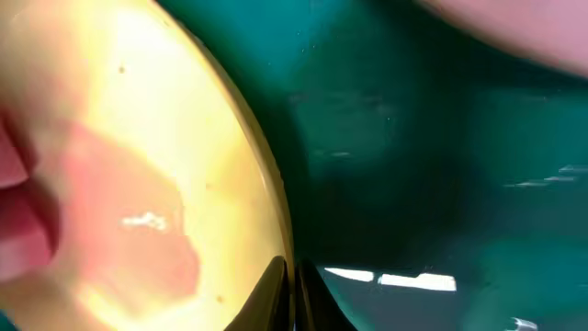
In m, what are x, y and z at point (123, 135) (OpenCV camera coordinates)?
(-0.062, -0.011, 0.109)

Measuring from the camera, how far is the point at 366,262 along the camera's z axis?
9.7cm

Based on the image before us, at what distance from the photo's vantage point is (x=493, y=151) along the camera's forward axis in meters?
0.076

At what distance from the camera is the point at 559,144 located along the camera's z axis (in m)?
0.072

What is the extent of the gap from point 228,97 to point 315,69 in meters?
0.028

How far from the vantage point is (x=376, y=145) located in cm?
8.6

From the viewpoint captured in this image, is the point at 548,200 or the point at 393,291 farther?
the point at 393,291

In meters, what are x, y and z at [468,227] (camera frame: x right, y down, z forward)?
(0.050, 0.018, 0.084)

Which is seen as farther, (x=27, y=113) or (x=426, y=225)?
(x=27, y=113)

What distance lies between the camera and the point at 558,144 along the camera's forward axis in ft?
0.235

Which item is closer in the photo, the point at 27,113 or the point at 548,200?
the point at 548,200

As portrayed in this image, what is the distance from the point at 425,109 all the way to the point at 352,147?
2.2cm

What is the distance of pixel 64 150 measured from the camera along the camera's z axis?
120 mm

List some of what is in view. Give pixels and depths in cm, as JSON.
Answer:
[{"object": "tray", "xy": [414, 184], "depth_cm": 8.5}, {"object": "plate", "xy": [138, 138], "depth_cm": 10.7}]

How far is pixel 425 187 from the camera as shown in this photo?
8.5 centimetres

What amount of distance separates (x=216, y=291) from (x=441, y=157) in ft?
0.307

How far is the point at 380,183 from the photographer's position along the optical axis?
0.089 metres

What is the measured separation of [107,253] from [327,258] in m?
0.097
